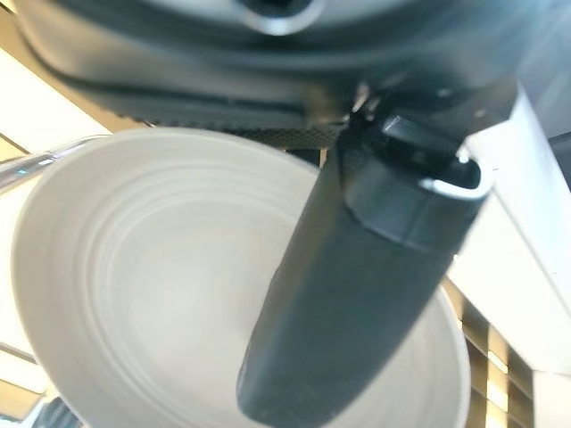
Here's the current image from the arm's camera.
How far apart, point to point, are the point at column 440, row 253 and the point at column 109, row 304? Report lengths in meters. Format: JSON

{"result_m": 0.169}

How far does the camera sit from the point at column 287, row 38? Report lengths in meters. Format: JSON

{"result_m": 0.043}

Which is farther out, the point at column 333, row 115 or the point at column 109, row 304? Format: JSON

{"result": "point at column 109, row 304"}

What's the range from the camera to the point at column 359, row 376? Report lengths in meters. Format: JSON

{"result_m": 0.066}

Which of the point at column 86, row 184 and the point at column 440, row 253 is at the front, depth-wise? Format: JSON

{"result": "point at column 440, row 253"}

